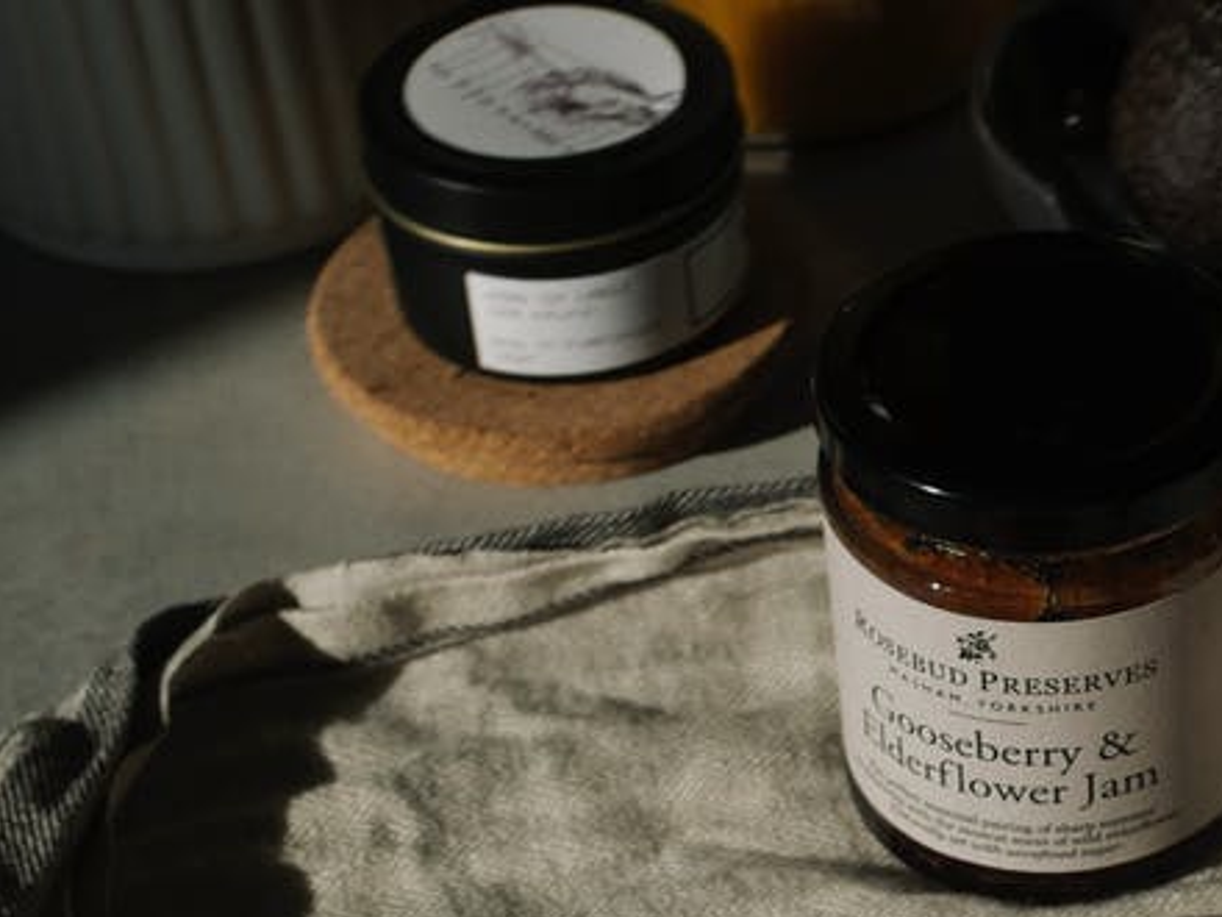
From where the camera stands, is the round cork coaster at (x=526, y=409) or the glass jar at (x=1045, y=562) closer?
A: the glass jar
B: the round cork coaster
A
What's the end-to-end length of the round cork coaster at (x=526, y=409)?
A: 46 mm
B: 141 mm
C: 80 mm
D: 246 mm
C
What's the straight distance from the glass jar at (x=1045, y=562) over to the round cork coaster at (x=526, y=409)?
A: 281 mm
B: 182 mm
B
